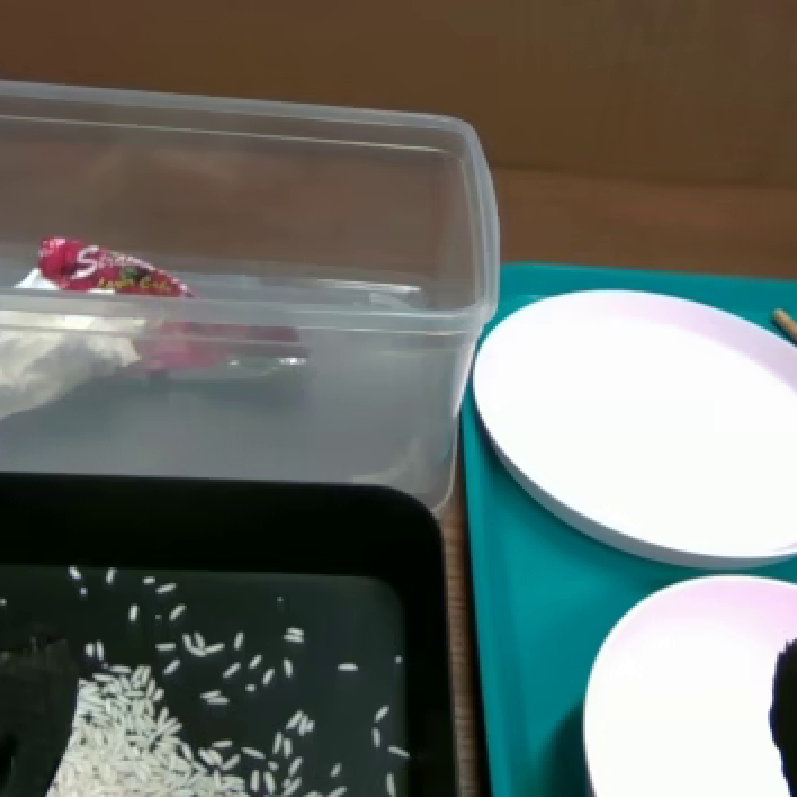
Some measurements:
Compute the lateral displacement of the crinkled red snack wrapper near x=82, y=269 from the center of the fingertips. My estimate is 15.9 cm to the left.
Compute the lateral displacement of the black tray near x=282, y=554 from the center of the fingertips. My estimate is 5.3 cm to the left.
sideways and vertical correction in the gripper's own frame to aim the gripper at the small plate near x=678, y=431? The gripper should go 12.1 cm to the right and 9.3 cm down.
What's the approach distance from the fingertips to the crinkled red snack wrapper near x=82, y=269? I'd say 25.7 cm.
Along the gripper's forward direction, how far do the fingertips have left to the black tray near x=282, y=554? About 14.7 cm along the axis.
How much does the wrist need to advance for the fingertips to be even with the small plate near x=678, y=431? Around 24.1 cm forward.
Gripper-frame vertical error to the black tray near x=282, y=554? The gripper's vertical error to the black tray near x=282, y=554, expressed in its own frame, is 9.5 cm down.
